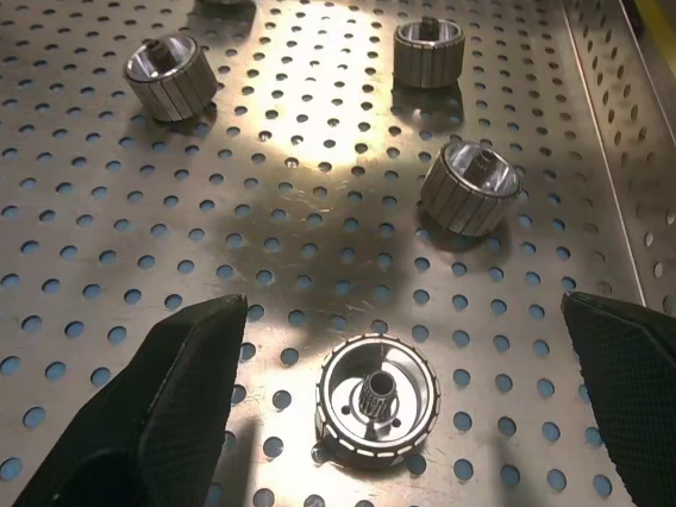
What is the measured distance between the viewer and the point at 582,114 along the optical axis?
0.241 metres

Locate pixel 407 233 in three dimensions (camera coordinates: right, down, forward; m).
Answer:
(0.029, -0.008, 0.190)

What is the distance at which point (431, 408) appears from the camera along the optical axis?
13.9 cm

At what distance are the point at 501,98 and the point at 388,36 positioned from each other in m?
0.076

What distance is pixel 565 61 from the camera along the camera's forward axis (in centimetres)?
26.7

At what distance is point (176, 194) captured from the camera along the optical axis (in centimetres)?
19.4

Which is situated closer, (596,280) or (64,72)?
(596,280)

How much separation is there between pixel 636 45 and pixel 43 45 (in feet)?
0.986

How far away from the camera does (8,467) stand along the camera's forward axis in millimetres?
133

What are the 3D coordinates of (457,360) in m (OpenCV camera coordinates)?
(0.042, 0.037, 0.160)

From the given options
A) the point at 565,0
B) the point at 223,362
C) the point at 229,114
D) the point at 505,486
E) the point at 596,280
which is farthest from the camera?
the point at 565,0

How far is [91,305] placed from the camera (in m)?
0.163

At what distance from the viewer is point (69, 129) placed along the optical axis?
0.212 m

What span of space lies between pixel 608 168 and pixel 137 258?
0.217 meters

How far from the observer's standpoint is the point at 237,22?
0.874 feet

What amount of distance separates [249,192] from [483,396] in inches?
4.78

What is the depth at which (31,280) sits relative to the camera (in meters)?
0.168

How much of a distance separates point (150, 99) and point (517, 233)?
16.9cm

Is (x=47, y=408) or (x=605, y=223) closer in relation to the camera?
(x=47, y=408)

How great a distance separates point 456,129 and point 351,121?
5.2cm

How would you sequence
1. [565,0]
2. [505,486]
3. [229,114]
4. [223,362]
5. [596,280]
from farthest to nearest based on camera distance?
[565,0], [229,114], [596,280], [505,486], [223,362]

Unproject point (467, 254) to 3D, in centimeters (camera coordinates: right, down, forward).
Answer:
(5.2, 0.0, 18.7)

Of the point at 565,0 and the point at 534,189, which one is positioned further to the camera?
the point at 565,0
